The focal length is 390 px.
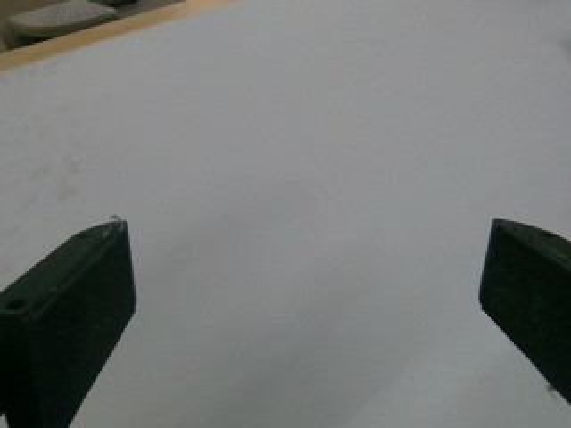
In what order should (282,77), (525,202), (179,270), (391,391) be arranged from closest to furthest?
(391,391) → (179,270) → (525,202) → (282,77)

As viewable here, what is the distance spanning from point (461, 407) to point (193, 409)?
0.101 m

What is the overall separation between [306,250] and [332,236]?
0.64 inches

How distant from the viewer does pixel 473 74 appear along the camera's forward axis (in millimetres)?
295

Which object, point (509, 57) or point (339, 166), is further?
point (509, 57)

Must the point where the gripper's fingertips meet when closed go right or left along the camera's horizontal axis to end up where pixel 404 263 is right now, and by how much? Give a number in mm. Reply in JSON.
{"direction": "right", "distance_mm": 53}

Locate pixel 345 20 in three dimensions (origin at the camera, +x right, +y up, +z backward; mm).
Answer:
(54, 178, -358)

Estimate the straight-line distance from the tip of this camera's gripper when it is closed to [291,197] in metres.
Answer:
0.105

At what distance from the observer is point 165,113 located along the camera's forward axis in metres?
0.272

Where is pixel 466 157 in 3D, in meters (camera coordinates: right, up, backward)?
(0.107, 0.033, -0.236)

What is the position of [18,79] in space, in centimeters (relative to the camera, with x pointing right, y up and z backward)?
(-22.1, 11.2, -30.6)

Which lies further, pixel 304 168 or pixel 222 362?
pixel 304 168

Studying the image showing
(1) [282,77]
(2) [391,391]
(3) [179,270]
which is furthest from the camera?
(1) [282,77]

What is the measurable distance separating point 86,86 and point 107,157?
0.095 metres

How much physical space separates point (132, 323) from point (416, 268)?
0.134m

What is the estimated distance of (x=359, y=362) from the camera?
15.8 centimetres

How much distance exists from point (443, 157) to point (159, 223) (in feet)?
0.556

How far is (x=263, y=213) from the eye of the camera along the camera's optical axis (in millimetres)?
211

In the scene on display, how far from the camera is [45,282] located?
0.066m

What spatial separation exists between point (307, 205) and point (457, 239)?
77 millimetres

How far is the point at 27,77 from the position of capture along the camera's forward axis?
30.7 centimetres

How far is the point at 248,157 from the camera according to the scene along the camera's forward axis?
0.240 meters

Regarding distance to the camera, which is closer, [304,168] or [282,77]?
[304,168]

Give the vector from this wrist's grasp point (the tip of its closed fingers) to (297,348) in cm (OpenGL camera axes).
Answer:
(0.1, -4.9, -4.9)

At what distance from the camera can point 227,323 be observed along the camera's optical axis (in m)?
0.170

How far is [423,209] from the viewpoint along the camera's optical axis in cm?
21.1

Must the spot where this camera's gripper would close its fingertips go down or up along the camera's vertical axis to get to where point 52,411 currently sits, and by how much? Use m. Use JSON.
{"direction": "down", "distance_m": 0.026}
